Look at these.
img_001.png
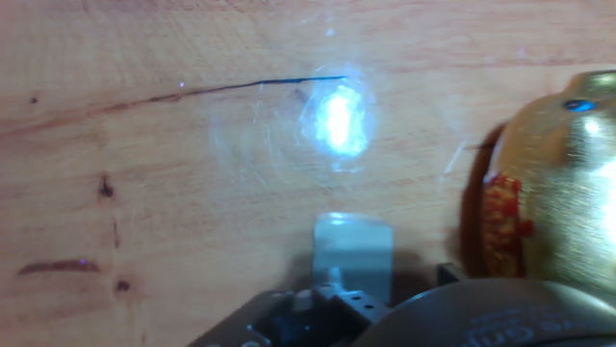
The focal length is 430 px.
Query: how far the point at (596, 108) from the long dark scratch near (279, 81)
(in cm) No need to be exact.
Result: Approx. 20 cm
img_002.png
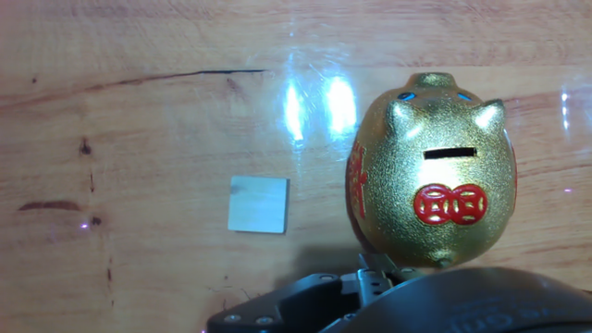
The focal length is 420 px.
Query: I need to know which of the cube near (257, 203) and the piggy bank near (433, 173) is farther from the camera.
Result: The cube
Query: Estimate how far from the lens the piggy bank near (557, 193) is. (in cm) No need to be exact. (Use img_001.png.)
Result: Approx. 22 cm
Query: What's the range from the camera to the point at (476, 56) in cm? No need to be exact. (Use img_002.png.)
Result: Approx. 42 cm
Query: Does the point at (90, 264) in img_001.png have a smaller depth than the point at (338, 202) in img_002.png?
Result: Yep
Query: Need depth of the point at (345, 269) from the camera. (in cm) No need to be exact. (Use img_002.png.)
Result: Approx. 42 cm
